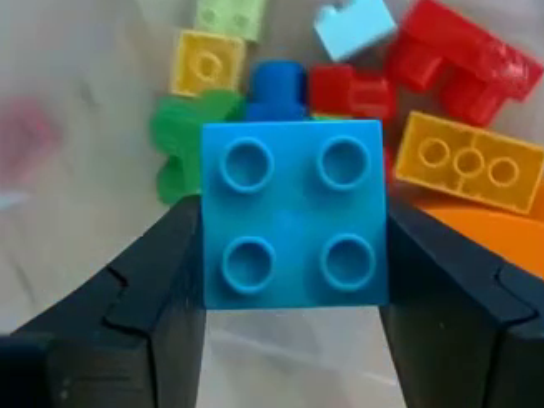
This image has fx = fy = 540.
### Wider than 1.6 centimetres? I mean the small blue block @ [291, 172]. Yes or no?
yes

